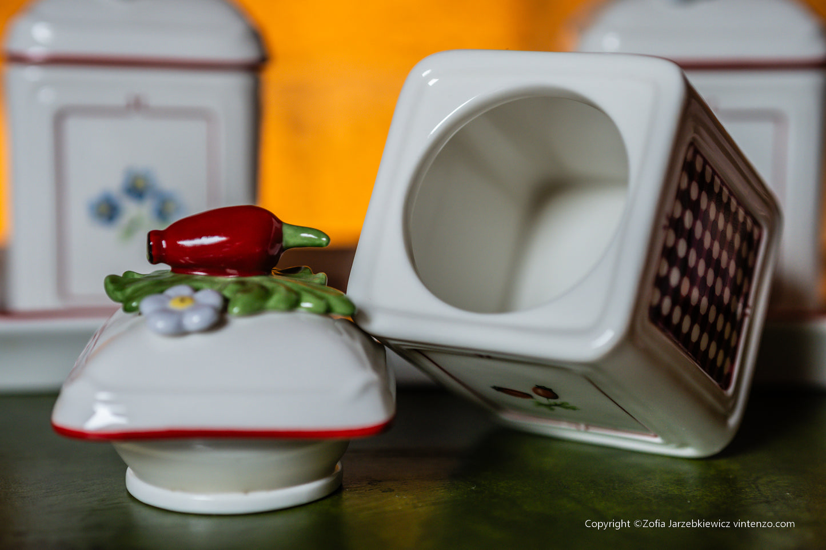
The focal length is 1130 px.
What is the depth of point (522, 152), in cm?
34.3
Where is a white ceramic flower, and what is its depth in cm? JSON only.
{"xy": [182, 309], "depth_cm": 25.8}
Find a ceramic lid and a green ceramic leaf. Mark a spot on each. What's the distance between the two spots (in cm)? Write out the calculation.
Ceramic lid: pixel (228, 381), depth: about 25.1 cm
Green ceramic leaf: pixel (239, 292), depth: about 26.5 cm
Difference in the image plane: about 2.0 cm
Depth difference = 26.5 - 25.1 = 1.4 cm
Total distance = sqrt(difference in the image plane^2 + depth difference^2) = sqrt(2.0^2 + 1.4^2) = 2.4 cm
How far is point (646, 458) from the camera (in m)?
0.305
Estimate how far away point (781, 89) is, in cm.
37.4
